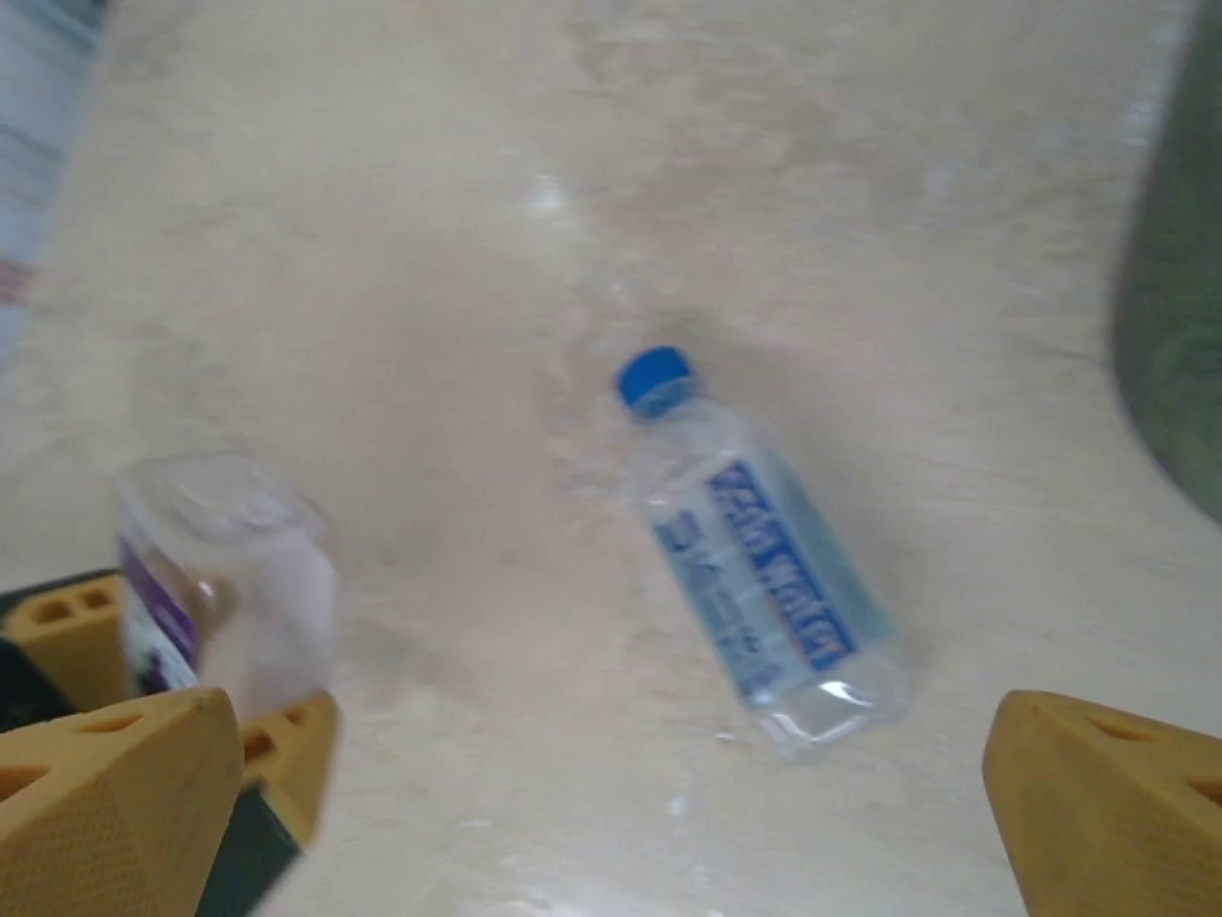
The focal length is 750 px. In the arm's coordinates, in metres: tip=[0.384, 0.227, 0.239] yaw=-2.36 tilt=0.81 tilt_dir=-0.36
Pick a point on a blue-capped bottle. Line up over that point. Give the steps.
Blue-capped bottle: pixel (799, 631)
Where the gripper would land: (822, 679)
Error right in the image ≈ -0.006 m
Error up in the image ≈ 0.015 m
Image right, in the arm's axes = (cos(yaw), sin(yaw)) = (cos(-2.36), sin(-2.36)) = (-0.710, -0.704)
Image up, in the arm's axes = (-sin(yaw), cos(yaw)) = (0.704, -0.710)
Move = error right × image right + error up × image up = -0.006 × (-0.710, -0.704) + 0.015 × (0.704, -0.710) = (0.015, -0.006) m
New position = tip + move = (0.384, 0.227) + (0.015, -0.006) = (0.399, 0.221) m
Distance to move = √(0.015² + (-0.006)²) = 0.016 m
Already lined up (within 0.02 m)? 0.016 < 0.02, so yes
